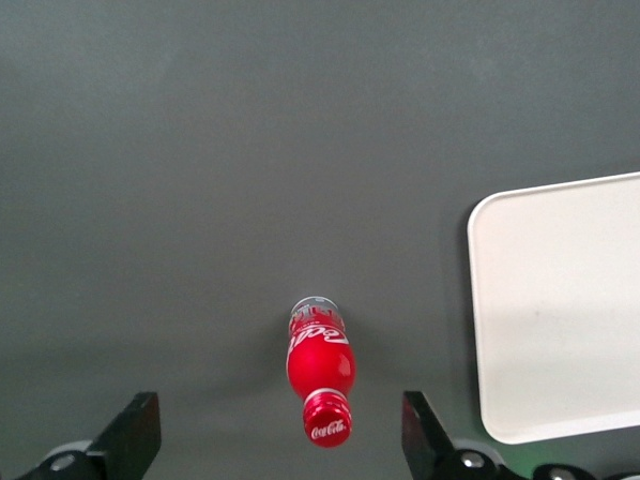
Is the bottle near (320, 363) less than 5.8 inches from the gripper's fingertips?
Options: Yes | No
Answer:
Yes
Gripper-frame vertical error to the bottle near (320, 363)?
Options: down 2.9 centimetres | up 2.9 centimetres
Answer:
down 2.9 centimetres
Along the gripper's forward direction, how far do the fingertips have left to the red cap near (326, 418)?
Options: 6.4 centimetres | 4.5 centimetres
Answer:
6.4 centimetres
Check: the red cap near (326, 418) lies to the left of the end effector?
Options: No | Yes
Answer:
No
